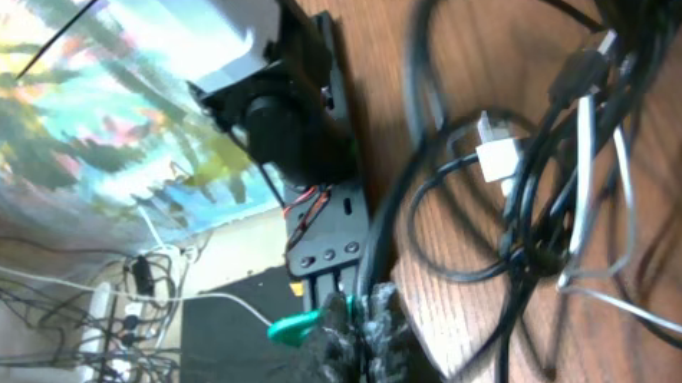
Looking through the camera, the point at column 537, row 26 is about 40.5 centimetres away.
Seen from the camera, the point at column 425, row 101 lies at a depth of 41.9 centimetres.
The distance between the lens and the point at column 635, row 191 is 30.9 centimetres.
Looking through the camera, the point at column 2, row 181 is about 128.8 centimetres away.
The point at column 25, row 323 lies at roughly 177.7 centimetres from the camera.
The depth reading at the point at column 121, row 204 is 144.9 centimetres.
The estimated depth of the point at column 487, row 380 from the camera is 29.8 centimetres.
